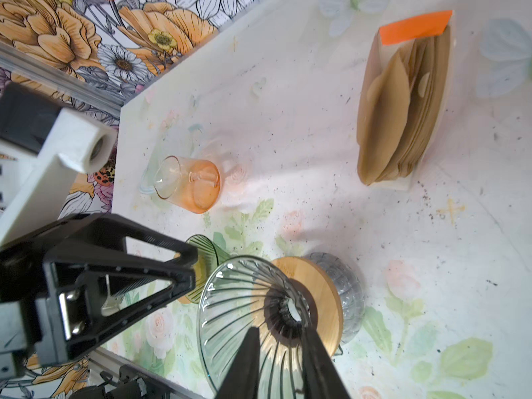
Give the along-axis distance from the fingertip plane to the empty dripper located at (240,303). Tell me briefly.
About 85 millimetres, forward only.
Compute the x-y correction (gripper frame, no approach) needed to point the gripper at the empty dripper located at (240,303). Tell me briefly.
You'd move 35 millimetres left and 75 millimetres down.
